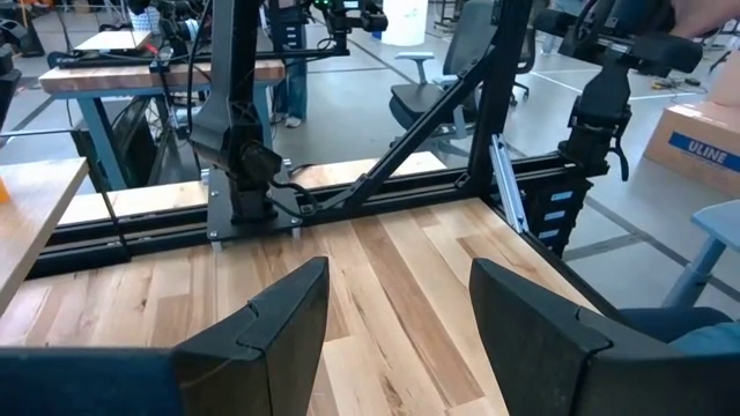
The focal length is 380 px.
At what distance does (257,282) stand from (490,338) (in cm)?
40.1

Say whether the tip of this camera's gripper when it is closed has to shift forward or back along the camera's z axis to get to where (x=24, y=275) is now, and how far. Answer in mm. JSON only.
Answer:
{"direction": "forward", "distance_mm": 155}

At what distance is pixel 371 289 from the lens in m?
0.447

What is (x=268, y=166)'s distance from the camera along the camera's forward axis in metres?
0.478

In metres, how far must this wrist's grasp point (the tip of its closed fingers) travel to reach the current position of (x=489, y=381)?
0.299

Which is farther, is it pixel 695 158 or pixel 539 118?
pixel 539 118

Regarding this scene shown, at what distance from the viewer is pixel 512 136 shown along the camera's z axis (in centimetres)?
289.4

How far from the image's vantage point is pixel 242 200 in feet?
1.646

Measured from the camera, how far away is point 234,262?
1.576 ft

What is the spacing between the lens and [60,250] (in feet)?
1.513

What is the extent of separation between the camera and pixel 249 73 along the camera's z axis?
429 millimetres

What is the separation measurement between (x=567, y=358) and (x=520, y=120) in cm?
344.1

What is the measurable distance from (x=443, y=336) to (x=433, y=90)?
2.312m

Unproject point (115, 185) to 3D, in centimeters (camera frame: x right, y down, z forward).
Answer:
(-101.2, -10.1, 145.9)

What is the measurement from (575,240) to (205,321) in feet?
6.360

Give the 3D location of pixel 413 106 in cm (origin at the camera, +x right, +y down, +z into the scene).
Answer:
(24.2, -61.7, 221.8)

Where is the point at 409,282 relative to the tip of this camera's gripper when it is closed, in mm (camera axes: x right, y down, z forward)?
(36, 68, 349)

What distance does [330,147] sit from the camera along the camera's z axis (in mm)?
2566

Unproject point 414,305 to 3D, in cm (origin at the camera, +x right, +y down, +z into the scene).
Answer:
(4.8, 10.8, 42.8)

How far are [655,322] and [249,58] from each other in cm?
86.3

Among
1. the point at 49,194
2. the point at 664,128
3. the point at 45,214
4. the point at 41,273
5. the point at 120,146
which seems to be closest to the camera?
the point at 45,214

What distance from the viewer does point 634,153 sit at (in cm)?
283.9

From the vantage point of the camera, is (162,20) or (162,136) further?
(162,136)

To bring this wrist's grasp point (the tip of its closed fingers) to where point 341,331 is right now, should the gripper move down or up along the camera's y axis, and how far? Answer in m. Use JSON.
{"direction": "down", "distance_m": 0.108}

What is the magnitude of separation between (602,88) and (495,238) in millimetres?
337

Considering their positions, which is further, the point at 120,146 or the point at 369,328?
the point at 120,146

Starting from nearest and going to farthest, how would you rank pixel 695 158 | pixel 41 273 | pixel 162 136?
pixel 41 273 → pixel 162 136 → pixel 695 158
